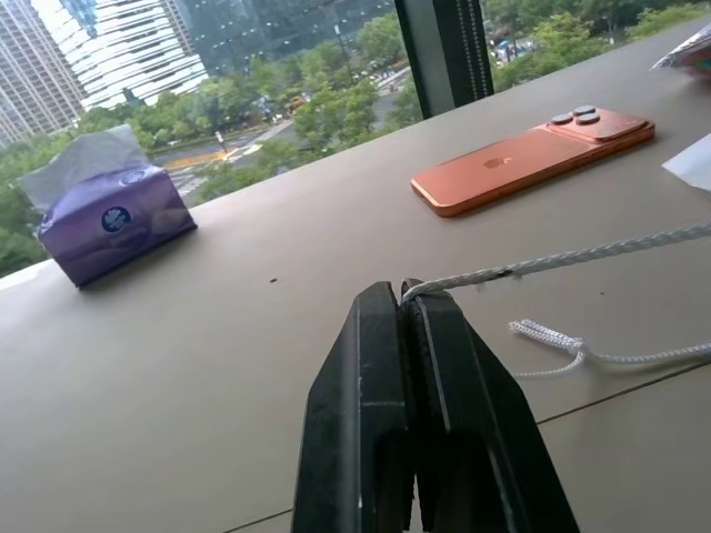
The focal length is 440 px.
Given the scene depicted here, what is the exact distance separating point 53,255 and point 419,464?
50.0cm

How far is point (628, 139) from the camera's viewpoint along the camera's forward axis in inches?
12.50

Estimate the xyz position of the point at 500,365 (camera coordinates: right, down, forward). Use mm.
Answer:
(21, 14, 65)

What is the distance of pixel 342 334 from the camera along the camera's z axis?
86mm

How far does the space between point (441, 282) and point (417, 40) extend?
1.156 meters

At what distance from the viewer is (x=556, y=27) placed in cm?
139.0

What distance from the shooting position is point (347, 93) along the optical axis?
140.8cm

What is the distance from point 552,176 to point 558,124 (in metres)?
0.084

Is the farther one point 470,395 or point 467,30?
point 467,30

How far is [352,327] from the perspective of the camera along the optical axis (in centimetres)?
7.3

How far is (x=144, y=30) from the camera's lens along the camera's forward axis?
1243 millimetres

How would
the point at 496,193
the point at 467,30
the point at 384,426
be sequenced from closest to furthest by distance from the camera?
1. the point at 384,426
2. the point at 496,193
3. the point at 467,30

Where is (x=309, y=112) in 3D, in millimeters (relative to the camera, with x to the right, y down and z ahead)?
(-149, -506, 1418)

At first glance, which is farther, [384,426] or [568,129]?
[568,129]

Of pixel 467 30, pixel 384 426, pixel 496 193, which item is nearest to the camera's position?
pixel 384 426

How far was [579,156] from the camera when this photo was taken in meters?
0.316

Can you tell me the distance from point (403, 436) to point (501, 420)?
0.042 ft

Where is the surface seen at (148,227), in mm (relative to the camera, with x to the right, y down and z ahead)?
(-227, -45, 477)

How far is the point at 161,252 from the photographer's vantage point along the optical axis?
46.1 centimetres

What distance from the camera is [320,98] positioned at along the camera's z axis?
1.402m
